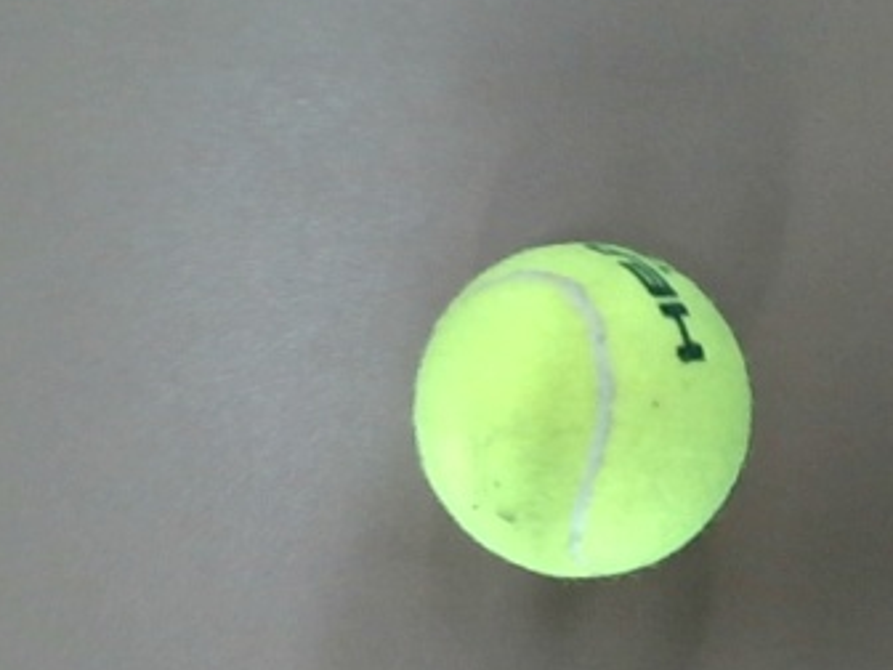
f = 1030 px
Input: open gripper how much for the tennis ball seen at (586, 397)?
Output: 6.3 cm
